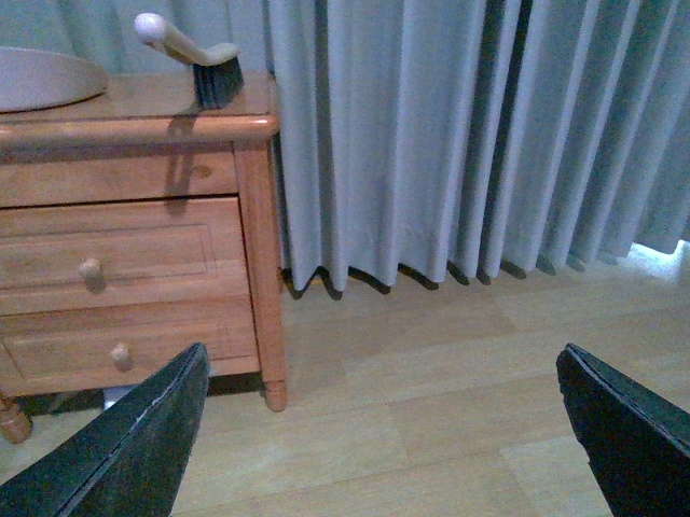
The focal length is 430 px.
(1) Which has more distance from the camera: the surface at (571, 226) or the surface at (43, 110)?
Solution: the surface at (571, 226)
(2) How far is the surface at (612, 490) from where the picture was taken? A rough figure will do.
Solution: Maybe 3 inches.
(3) Of the surface at (436, 112) and the surface at (79, 316), which one is farther from the camera?
Solution: The surface at (436, 112) is further away.
(4) What distance is the surface at (624, 79) from the camera at? A rough figure will do.
Solution: That's 33 inches.
(5) How far is the surface at (372, 376) from where the picture was taken? A rough figure will do.
Solution: The camera is 33 inches from the surface at (372, 376).
(6) distance the surface at (612, 490) and the surface at (571, 226)
A rough figure will do.
Solution: My estimate is 40 inches.
(7) Judging from the image, how far is the surface at (79, 316) from the surface at (43, 110)? A rough figure will do.
Solution: The distance is about 10 inches.
